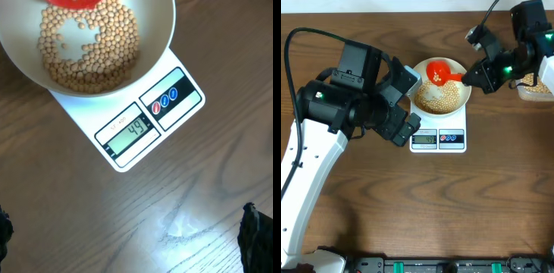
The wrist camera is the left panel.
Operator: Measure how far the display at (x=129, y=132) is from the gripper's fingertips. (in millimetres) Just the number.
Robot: 218
